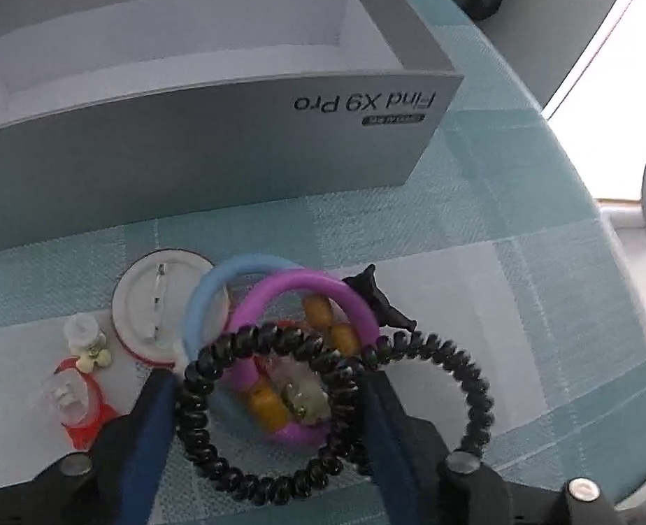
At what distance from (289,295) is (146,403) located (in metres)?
0.069

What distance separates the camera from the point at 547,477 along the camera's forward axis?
5.31 inches

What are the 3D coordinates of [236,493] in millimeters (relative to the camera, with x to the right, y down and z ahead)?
(-22, 63, 105)

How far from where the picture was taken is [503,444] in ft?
0.455

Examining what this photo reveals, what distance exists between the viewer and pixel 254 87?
107 mm

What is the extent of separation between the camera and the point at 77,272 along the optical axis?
0.451ft

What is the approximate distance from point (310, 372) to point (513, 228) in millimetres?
116

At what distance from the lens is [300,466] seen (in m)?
0.126

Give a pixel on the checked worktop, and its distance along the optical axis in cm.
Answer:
(511, 219), 18.1 cm

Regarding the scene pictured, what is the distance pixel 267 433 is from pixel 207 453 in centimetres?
2.0

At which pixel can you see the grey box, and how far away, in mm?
[168, 94], 100 mm

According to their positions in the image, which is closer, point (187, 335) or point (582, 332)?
point (187, 335)

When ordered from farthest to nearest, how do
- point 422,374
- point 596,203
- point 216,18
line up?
point 596,203 > point 216,18 > point 422,374

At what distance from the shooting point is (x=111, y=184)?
125 millimetres

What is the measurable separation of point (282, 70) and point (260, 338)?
0.140 meters

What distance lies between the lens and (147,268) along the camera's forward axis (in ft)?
0.462

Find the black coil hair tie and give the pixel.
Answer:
(267, 416)

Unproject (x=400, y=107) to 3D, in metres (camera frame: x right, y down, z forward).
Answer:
(0.026, -0.049, 0.131)

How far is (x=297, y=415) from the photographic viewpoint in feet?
0.391

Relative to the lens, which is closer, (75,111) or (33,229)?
(75,111)
